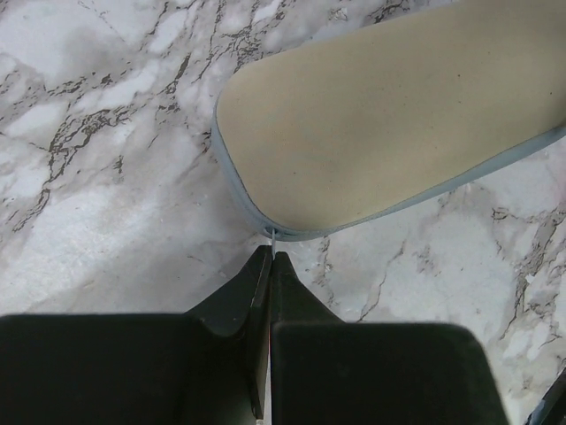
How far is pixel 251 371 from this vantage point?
6.3 centimetres

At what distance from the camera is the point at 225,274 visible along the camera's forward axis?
0.545 ft

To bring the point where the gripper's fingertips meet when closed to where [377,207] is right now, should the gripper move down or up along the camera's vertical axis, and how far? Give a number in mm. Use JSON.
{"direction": "up", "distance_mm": 22}

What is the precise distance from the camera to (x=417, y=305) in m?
0.200

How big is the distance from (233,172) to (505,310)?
0.204 m

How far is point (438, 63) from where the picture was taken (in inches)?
4.80

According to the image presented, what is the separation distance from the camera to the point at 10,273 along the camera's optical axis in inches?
5.51

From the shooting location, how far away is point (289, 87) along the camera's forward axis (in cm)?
11.8

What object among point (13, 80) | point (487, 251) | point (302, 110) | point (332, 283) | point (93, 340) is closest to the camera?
point (93, 340)

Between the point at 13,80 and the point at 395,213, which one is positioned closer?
the point at 13,80

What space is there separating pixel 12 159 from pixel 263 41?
121 millimetres

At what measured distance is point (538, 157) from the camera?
0.731ft

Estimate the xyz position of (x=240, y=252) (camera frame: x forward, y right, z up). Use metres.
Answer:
(0.168, -0.021, -0.017)

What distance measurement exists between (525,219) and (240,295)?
0.213 metres

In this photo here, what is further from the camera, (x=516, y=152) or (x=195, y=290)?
(x=195, y=290)

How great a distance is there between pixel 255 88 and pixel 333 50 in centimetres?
3.1

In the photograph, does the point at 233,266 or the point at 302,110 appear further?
the point at 233,266

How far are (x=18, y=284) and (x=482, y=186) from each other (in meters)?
0.245

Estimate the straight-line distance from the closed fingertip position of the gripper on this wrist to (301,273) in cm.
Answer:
3.4

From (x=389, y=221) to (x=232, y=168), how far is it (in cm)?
10.8

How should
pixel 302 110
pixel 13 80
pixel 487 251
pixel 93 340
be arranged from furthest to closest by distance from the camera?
pixel 487 251, pixel 13 80, pixel 302 110, pixel 93 340

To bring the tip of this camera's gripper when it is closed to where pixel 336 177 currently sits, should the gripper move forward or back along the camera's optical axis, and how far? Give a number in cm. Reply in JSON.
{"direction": "back", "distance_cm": 3.5}

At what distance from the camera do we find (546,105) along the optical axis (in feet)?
0.423

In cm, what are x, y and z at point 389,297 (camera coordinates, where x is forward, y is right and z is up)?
(19.4, 5.9, -4.6)

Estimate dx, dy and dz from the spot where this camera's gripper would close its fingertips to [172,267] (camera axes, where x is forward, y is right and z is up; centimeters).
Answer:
(1.0, -4.6, -0.5)

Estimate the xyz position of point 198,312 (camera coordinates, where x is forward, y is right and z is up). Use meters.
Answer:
(0.080, -0.020, -0.022)

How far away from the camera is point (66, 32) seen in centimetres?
14.2
